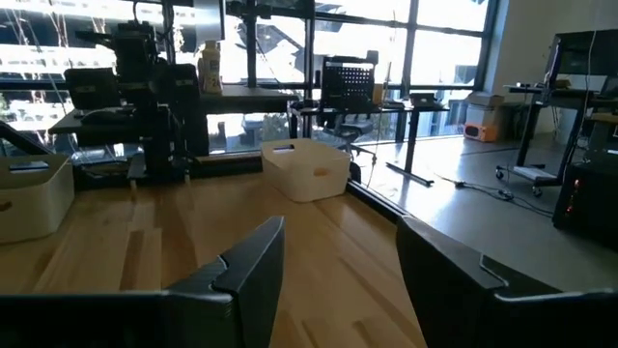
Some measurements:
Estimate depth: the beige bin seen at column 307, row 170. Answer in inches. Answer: 23.2
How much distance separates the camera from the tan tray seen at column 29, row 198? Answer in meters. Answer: 0.429
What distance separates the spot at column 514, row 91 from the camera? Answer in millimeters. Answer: 3159
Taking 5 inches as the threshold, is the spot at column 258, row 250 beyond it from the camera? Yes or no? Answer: no
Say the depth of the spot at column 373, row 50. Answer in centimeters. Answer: 251.1
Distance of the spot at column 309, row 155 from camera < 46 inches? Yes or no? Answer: yes
